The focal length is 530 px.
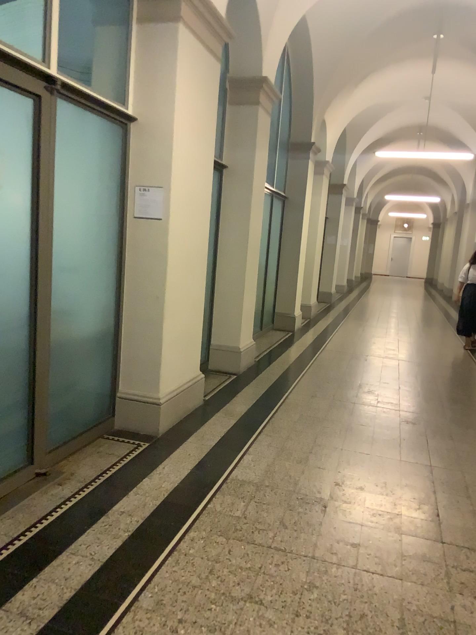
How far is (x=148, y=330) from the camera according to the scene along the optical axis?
3.81 m

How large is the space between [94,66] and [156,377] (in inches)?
82.7

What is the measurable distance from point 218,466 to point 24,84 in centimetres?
241

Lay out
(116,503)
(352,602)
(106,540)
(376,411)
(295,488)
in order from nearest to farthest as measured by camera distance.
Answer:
(352,602) → (106,540) → (116,503) → (295,488) → (376,411)

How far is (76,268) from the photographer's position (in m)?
3.21

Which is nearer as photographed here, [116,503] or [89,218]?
[116,503]

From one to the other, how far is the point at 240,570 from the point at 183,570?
9.7 inches

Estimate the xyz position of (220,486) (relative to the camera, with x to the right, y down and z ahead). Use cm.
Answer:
(-10, 102, 307)

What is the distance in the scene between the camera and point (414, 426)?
4305 mm

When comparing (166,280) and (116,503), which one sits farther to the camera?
(166,280)

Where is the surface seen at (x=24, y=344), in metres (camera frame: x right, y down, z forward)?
(-1.13, 0.18, 2.81)

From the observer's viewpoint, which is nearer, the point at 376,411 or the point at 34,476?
the point at 34,476

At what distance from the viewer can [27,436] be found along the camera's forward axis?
2.88 m

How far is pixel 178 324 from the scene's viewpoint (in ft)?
13.0

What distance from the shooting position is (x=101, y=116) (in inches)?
130

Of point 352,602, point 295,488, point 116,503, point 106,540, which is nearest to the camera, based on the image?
point 352,602

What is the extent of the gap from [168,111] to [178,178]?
0.44m

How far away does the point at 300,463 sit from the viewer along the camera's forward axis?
3455mm

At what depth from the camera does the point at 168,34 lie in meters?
3.45

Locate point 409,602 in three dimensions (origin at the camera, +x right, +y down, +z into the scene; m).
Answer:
(0.71, 1.21, 2.18)

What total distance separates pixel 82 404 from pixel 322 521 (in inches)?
66.9

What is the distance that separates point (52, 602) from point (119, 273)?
224 cm

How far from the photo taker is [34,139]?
106 inches
